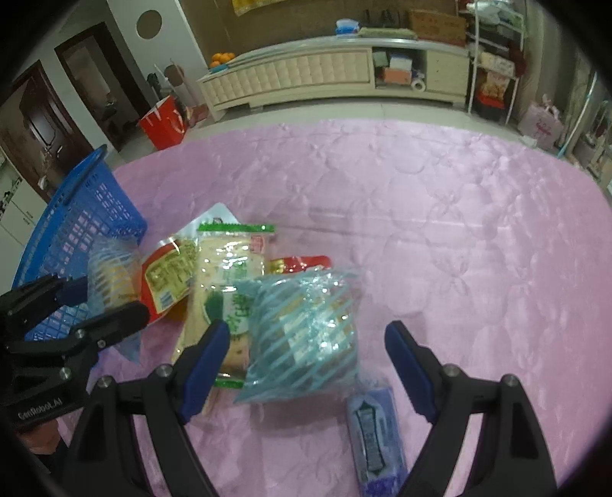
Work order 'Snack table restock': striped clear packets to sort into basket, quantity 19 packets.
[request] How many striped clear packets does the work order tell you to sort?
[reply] 19 packets
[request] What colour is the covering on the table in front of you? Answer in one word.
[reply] Pink
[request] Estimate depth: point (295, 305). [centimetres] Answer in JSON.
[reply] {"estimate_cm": 11.9}
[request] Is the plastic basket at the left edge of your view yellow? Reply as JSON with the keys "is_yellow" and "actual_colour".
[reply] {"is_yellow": false, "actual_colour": "blue"}
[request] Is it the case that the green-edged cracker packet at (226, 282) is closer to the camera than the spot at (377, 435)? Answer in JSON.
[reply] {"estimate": false}
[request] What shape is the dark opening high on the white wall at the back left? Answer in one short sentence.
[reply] It is round.
